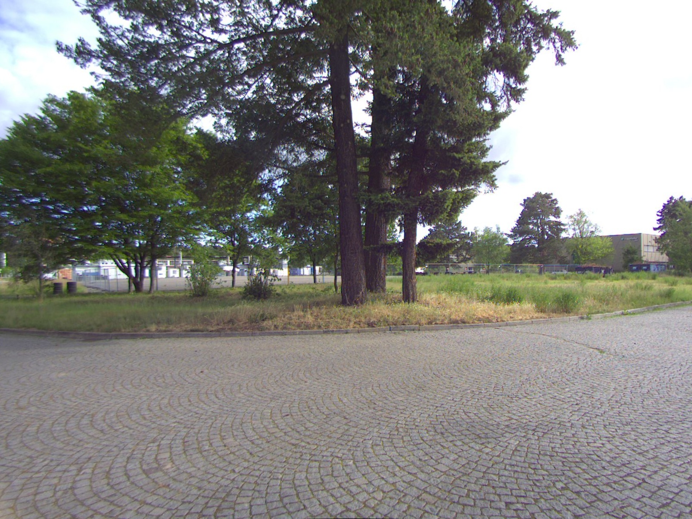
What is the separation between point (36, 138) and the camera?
23.2 meters

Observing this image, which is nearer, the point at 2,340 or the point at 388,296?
the point at 2,340

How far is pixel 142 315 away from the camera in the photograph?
1278cm

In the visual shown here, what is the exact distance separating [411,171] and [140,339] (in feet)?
29.3

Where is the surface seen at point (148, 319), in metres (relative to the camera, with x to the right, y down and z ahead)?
(-5.61, 1.64, 12.24)

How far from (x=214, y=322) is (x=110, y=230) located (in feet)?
42.6

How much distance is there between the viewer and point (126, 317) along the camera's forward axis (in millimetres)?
12070

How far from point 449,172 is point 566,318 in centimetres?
537

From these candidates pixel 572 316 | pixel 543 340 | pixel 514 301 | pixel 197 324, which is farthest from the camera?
pixel 514 301

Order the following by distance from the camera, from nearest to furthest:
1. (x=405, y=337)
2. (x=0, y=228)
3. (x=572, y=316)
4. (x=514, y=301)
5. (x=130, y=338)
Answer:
(x=405, y=337) → (x=130, y=338) → (x=572, y=316) → (x=514, y=301) → (x=0, y=228)

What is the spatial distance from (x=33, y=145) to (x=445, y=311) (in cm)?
2156

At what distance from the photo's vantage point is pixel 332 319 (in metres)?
11.5

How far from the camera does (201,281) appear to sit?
20784mm

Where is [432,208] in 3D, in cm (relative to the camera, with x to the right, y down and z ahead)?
(245, -138, 1200)

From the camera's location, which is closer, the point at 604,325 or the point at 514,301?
the point at 604,325

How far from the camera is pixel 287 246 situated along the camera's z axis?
33.5m

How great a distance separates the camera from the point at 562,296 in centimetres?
1436

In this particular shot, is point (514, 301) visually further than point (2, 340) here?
Yes

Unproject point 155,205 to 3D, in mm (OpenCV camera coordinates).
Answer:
(-9820, -2654, 22176)

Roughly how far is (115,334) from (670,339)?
12785 millimetres

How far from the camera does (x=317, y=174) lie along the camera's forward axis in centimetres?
1724

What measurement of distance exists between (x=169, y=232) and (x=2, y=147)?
8.20 meters

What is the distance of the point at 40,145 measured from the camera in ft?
76.0
